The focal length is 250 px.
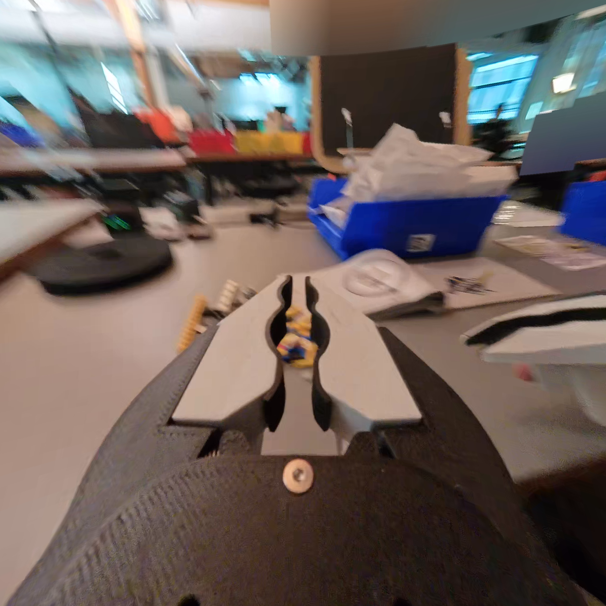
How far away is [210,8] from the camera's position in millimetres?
4893

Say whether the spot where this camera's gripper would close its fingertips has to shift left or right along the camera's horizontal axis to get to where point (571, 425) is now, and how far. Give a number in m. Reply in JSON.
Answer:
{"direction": "right", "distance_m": 0.206}

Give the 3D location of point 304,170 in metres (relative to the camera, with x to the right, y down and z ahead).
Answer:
(0.008, -0.955, 1.838)

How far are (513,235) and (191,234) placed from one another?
69.5 centimetres

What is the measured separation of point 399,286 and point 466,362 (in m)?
0.115

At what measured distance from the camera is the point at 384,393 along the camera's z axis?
71 mm

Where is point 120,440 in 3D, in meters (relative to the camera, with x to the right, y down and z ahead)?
(-0.043, 0.032, 0.060)

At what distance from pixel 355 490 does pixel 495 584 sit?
0.022m

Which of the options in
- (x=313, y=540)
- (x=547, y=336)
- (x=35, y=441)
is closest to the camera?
(x=313, y=540)

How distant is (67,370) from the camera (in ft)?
0.786

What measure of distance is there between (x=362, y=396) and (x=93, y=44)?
23.850 feet

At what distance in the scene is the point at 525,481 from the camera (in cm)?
16.5

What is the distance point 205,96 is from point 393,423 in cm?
480.2

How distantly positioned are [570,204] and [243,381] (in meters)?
0.783

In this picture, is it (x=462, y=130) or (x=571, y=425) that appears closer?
(x=571, y=425)

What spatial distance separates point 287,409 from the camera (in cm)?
20.7

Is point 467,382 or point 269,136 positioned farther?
point 269,136

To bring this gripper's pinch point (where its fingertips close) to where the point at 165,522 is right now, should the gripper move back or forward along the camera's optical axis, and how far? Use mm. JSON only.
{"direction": "back", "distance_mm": 109}

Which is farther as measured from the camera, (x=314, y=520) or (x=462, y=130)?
(x=462, y=130)

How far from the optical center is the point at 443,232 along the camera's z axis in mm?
435

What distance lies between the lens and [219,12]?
496.4 centimetres

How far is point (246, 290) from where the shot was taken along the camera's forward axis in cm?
35.1

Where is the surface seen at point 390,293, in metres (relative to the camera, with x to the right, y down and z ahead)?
(0.109, -0.012, 0.318)

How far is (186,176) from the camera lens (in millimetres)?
1846

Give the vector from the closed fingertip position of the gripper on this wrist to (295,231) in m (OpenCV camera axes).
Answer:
(-0.016, -0.146, 0.420)

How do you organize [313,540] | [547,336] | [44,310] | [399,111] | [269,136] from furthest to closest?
[269,136]
[399,111]
[44,310]
[547,336]
[313,540]

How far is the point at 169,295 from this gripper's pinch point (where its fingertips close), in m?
0.268
